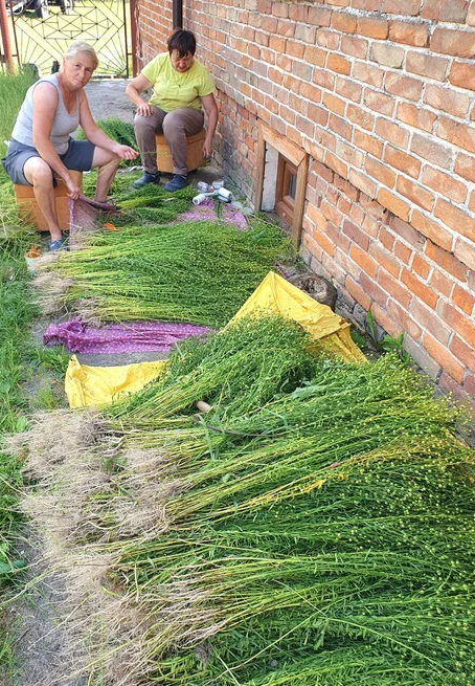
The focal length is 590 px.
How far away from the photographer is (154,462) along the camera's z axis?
7.71 feet

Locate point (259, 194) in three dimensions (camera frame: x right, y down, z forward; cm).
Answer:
(20, -135, 533)

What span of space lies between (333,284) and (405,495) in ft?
6.97

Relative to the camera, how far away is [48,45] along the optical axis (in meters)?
14.3

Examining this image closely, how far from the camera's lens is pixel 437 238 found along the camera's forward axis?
2597mm

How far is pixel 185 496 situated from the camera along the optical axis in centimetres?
218

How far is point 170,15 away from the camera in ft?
25.6

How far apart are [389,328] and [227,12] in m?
4.02

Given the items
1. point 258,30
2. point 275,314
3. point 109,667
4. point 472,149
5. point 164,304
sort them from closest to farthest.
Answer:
point 109,667
point 472,149
point 275,314
point 164,304
point 258,30

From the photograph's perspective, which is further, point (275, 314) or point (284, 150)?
point (284, 150)

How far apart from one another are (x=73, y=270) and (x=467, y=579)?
3254 millimetres

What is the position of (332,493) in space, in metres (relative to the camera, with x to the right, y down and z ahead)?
(0.33, 0.53, 2.09)

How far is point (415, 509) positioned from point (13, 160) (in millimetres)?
4281

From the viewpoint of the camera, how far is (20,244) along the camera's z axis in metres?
4.74

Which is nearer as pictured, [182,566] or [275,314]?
[182,566]

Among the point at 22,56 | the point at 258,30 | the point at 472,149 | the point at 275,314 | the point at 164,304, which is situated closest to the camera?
the point at 472,149

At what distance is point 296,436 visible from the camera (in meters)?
2.27

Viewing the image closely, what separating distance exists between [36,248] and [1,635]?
3203 millimetres

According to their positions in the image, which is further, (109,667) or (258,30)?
(258,30)

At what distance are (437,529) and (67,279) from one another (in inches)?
120

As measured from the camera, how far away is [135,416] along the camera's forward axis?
8.83 ft

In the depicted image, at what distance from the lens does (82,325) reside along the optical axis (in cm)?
382

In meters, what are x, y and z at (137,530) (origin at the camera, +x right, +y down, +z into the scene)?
(-0.36, 0.67, 2.12)
